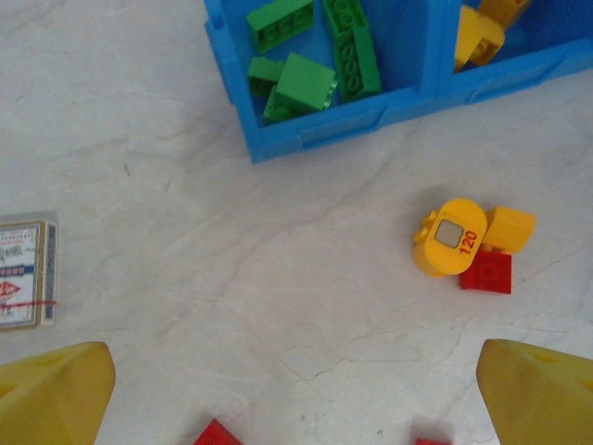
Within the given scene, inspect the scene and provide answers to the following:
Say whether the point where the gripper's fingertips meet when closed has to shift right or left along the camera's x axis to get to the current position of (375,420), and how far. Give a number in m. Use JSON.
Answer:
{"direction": "right", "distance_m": 0.065}

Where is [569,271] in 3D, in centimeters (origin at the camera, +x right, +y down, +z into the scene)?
(23.6, 4.0, 30.6)

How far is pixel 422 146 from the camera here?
333 mm

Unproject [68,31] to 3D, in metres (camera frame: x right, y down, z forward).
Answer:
(-0.228, -0.196, 0.367)

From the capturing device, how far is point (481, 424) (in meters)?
0.280

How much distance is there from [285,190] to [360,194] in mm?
67

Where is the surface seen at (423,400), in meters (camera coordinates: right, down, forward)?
(0.105, 0.140, 0.285)

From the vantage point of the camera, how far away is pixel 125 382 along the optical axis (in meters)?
0.291

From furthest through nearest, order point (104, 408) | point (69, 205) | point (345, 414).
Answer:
point (69, 205), point (345, 414), point (104, 408)

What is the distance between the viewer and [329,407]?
0.285 m

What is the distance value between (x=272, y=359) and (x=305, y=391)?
3.6cm

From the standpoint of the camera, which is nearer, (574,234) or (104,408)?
(104,408)

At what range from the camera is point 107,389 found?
0.300ft

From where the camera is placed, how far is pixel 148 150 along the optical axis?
13.23 inches

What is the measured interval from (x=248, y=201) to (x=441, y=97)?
0.178 meters

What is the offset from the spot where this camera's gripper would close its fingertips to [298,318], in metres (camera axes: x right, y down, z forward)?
(0.005, 0.043, 0.208)

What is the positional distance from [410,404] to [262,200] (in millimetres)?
205

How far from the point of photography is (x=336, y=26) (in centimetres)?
33.9

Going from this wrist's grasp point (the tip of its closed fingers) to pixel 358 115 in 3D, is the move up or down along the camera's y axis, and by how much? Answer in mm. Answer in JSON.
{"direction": "up", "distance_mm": 118}

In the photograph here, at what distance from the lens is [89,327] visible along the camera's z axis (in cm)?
30.1

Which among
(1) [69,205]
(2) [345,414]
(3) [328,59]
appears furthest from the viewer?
(3) [328,59]

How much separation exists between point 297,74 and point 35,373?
25.5 cm

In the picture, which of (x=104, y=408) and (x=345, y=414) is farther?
(x=345, y=414)

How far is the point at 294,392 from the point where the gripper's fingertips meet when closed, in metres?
0.219

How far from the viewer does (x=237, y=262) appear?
31.2 cm

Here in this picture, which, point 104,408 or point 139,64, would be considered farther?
point 139,64

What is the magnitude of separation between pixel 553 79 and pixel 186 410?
44.5 centimetres
